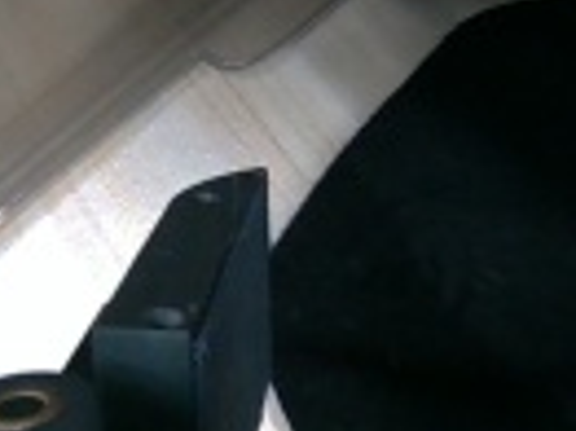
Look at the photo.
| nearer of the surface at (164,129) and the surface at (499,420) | surface at (499,420) |
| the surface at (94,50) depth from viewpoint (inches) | 6 |
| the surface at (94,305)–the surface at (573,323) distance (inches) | 3 |
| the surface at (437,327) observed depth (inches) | 5 |
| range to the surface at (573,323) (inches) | 5 |
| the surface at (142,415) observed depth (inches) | 3 |
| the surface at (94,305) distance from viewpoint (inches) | 6 |
